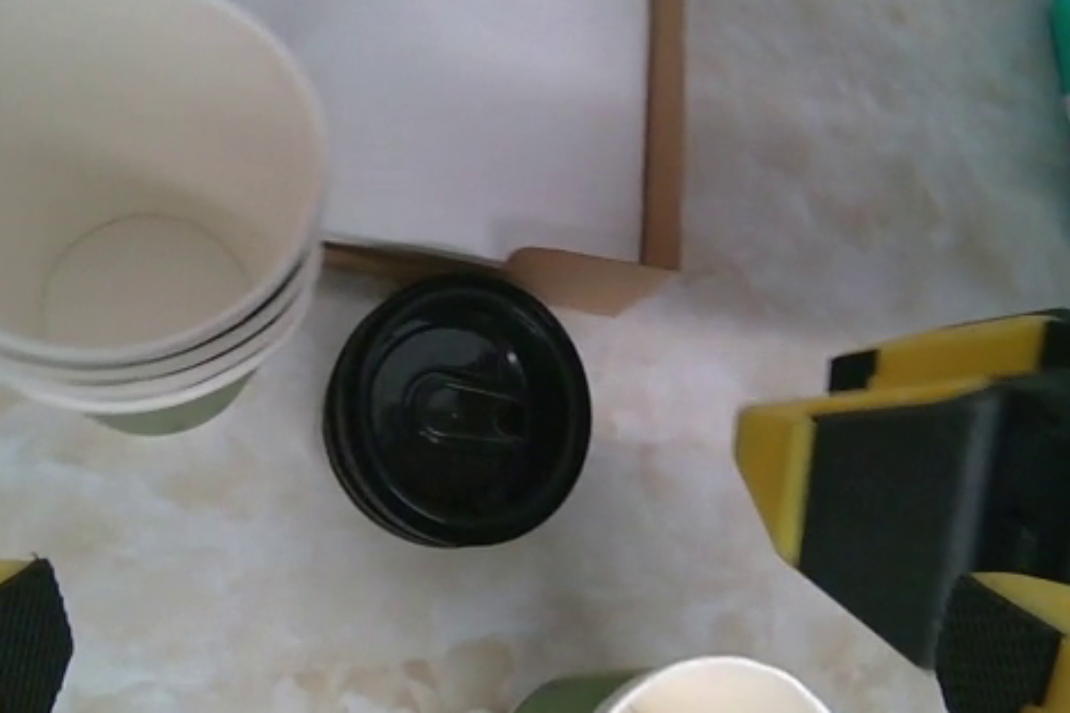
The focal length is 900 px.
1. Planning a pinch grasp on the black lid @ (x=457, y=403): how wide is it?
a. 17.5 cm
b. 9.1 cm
b
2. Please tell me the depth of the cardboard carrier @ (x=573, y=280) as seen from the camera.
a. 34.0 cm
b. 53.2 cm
a
